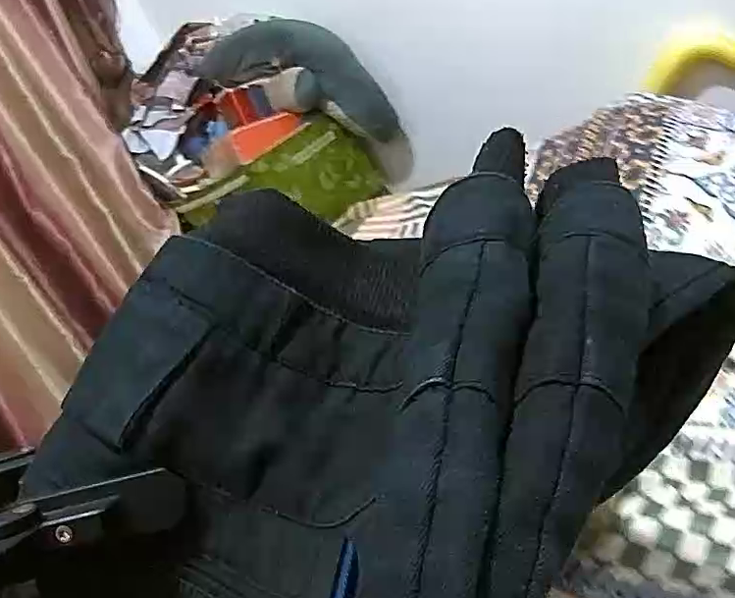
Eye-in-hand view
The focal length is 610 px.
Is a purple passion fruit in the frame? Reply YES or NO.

NO.

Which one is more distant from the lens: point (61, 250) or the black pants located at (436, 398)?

point (61, 250)

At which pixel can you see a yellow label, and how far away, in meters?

Yellow label not visible.

